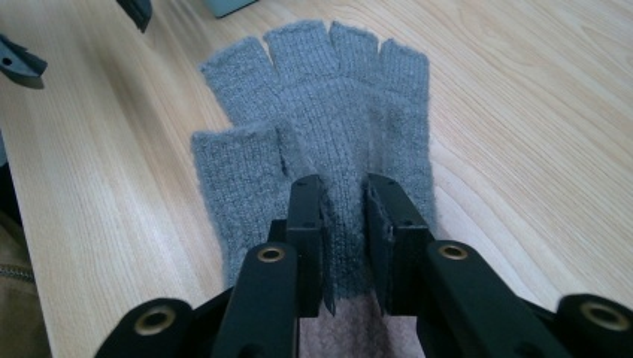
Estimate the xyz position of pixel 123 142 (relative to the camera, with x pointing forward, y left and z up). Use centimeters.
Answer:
(22.7, 13.5, 2.6)

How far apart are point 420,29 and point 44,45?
1.039ft

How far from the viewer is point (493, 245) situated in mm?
182

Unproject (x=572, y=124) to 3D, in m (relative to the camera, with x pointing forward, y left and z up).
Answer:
(0.214, -0.170, 0.036)

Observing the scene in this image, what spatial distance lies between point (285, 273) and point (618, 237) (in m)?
0.21

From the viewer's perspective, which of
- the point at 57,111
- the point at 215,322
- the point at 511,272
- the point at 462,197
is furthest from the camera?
the point at 57,111

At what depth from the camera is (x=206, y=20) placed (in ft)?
0.91

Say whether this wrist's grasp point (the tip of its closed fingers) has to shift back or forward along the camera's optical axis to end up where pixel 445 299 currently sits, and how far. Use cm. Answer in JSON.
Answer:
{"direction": "back", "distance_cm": 5.2}

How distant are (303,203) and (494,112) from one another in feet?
0.62

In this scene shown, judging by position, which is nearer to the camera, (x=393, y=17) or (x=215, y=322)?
(x=215, y=322)

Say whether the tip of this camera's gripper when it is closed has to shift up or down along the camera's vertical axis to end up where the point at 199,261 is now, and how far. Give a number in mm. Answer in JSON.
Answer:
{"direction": "down", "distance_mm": 41}

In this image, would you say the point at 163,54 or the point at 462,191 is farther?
the point at 163,54

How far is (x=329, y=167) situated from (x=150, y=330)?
7.8 cm

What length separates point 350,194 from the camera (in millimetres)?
111

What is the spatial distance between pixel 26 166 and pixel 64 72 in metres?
0.09

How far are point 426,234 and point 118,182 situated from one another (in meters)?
0.21

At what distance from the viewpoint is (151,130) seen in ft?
0.75

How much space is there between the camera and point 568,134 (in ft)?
0.69

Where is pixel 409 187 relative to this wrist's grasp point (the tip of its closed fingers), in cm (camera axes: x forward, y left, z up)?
(3.4, -3.4, 0.3)

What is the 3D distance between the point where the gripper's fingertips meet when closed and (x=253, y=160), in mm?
44

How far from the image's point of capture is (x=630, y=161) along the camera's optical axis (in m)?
0.20

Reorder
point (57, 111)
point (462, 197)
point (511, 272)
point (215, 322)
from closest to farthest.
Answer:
point (215, 322) < point (511, 272) < point (462, 197) < point (57, 111)

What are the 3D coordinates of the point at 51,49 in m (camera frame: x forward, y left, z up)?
(0.273, 0.224, 0.109)

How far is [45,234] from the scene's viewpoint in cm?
19.9

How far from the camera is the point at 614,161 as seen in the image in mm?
200

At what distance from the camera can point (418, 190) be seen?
0.483 feet

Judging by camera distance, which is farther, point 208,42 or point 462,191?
point 208,42
